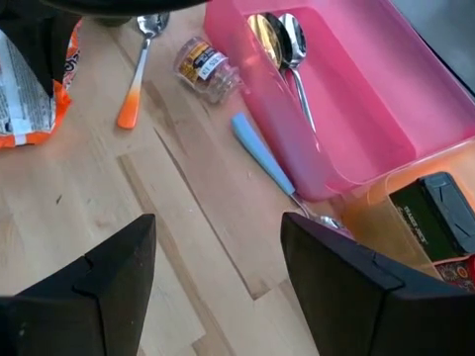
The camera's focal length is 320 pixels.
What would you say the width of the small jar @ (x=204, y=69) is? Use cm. 3.9 cm.
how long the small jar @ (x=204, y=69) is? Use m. 0.058 m.
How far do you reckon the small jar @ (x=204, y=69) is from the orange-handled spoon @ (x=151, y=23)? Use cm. 9.3 cm.
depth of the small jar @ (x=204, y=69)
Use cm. 28.7 cm.
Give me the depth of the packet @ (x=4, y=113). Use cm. 23.5 cm.
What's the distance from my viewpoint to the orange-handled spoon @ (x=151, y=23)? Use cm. 33.1 cm.
